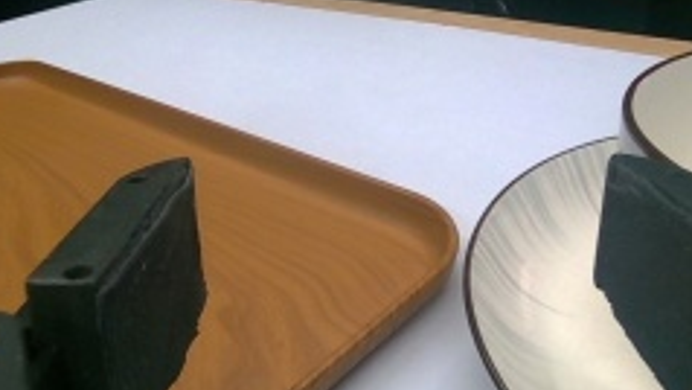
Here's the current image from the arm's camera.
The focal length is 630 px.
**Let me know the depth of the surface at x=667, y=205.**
Depth: 8.1 centimetres.

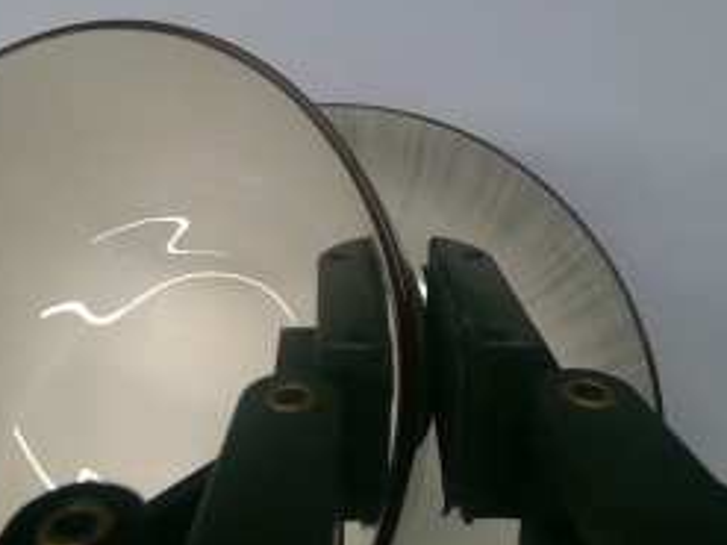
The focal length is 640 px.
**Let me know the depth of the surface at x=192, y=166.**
Depth: 10.5 centimetres.

